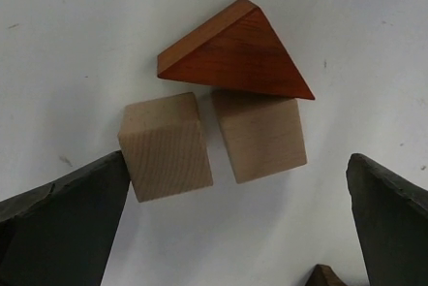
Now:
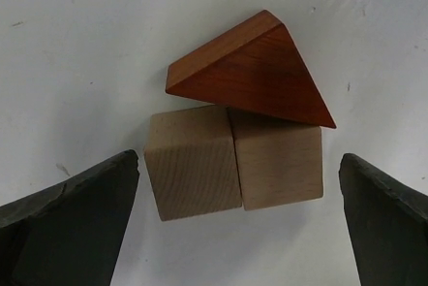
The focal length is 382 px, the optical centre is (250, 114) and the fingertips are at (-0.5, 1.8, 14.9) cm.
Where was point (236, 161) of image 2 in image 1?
[223, 138]
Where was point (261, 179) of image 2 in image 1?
[248, 153]
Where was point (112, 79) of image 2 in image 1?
[106, 70]
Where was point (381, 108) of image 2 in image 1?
[356, 80]
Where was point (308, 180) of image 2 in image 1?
[292, 149]
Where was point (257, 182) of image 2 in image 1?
[244, 156]
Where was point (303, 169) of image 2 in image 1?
[286, 139]
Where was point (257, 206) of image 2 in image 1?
[247, 178]
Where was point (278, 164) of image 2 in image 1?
[262, 137]
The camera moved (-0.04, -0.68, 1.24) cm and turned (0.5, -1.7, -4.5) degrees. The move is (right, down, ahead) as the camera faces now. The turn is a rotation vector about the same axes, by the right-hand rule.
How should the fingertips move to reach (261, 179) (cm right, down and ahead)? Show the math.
Same point in image 1: (248, 153)
Lens distortion: small
With the camera's turn undone = (248, 153) rotated by (-0.5, 1.7, 4.5) degrees = (256, 157)
Disparity in y = 157 − 179 = -22 px
Pixels from centre = 157 − 114 = 43 px
Depth = (focal length × move down − pixels from centre × move ahead) / disparity = (382 × (-0.68) − 43 × 1.24) / (-22) = (-259.76 − 53.32) / (-22) = -313.08 / (-22) = 14.2 cm
Right of the camera = (x − centre x) × depth / focal length = (261 − 250) × 14.2 / 382 = 0.4 cm
Down from the camera = (y − centre y) × depth / focal length = (179 − 114) × 14.2 / 382 = 2.4 cm
From the fingertips = (right, down, depth) − fingertips = (0.4, 2.4, 14.2) − (-0.5, 1.8, 14.9) = (0.9, 0.6, -0.7) cm
If I closed now, would that point be between the fingertips? yes
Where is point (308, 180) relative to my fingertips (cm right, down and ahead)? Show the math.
Same point in image 1: (292, 149)
Lens distortion: small
With the camera's turn undone = (292, 149) rotated by (-0.5, 1.7, 4.5) degrees = (301, 156)
Disparity in y = 156 − 180 = -24 px
Pixels from centre = 156 − 114 = 42 px
Depth = (focal length × move down − pixels from centre × move ahead) / disparity = (382 × (-0.68) − 42 × 1.24) / (-24) = (-259.76 − 52.08) / (-24) = -311.84 / (-24) = 13.0 cm
Right of the camera = (x − centre x) × depth / focal length = (308 − 250) × 13.0 / 382 = 2.0 cm
Down from the camera = (y − centre y) × depth / focal length = (180 − 114) × 13.0 / 382 = 2.2 cm
From the fingertips = (right, down, depth) − fingertips = (2.0, 2.2, 13.0) − (-0.5, 1.8, 14.9) = (2.5, 0.4, -1.9) cm
If I closed now, would that point be between the fingertips? maybe
